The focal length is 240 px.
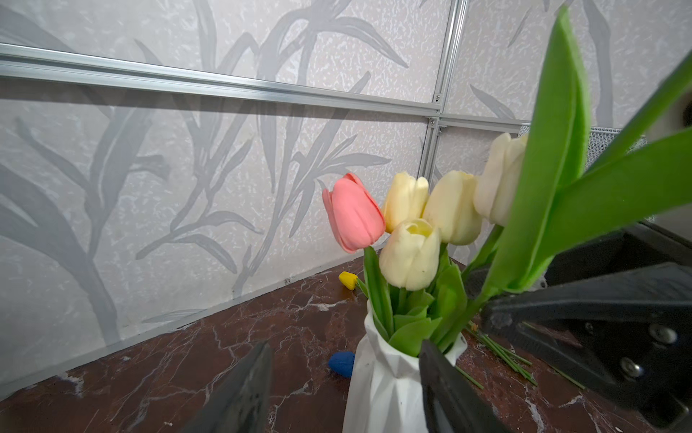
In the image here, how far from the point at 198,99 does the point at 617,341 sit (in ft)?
1.673

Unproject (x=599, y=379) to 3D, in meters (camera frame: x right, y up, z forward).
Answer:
(0.118, -0.071, 0.112)

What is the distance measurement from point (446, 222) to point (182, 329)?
19.63 inches

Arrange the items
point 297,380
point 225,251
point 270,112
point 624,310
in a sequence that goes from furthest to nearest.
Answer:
point 225,251
point 270,112
point 297,380
point 624,310

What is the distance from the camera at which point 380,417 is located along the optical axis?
16.4 centimetres

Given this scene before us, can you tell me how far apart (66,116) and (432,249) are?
18.17 inches

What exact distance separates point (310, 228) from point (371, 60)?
1.313 feet

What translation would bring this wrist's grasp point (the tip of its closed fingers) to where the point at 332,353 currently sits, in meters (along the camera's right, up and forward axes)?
(-0.021, -0.173, 0.329)

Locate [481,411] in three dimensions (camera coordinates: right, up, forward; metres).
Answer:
(0.034, -0.046, 0.061)

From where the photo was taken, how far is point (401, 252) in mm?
139

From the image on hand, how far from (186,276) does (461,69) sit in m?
0.836

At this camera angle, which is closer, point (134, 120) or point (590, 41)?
point (134, 120)

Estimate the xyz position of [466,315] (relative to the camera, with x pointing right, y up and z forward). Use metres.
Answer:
(0.068, -0.052, 0.136)

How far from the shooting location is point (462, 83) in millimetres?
689

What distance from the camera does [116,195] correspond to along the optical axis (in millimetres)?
366

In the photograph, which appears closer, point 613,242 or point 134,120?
point 613,242

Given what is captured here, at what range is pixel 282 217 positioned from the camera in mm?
556

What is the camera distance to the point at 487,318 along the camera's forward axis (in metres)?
0.115

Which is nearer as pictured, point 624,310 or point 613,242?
point 624,310

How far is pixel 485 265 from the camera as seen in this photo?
0.133m

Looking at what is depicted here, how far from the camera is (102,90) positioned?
1.057ft

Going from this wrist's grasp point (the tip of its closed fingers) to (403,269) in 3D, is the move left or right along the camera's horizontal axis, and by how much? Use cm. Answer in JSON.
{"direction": "right", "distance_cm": 3.5}

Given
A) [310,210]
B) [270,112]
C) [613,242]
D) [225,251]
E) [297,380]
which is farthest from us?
[310,210]

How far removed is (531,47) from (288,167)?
0.618m

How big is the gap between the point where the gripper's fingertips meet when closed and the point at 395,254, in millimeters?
63

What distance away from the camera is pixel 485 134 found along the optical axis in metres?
0.663

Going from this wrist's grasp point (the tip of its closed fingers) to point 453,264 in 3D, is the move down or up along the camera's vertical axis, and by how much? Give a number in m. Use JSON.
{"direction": "up", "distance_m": 0.025}
